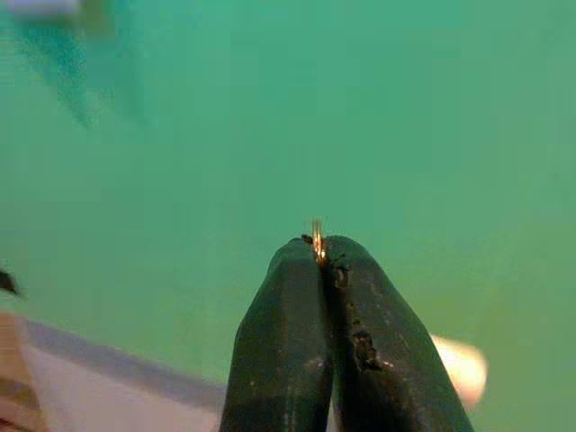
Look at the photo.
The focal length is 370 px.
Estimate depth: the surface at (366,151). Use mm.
Somewhere near 135 mm.
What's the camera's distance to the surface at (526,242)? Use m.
Somewhere near 0.129 m.
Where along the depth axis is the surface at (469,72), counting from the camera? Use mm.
115 mm from the camera.
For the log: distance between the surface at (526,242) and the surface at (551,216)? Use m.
My estimate is 0.012 m.
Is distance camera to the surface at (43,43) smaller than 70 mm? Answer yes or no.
No
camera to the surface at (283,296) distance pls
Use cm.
The camera is 6.5 cm from the surface at (283,296).
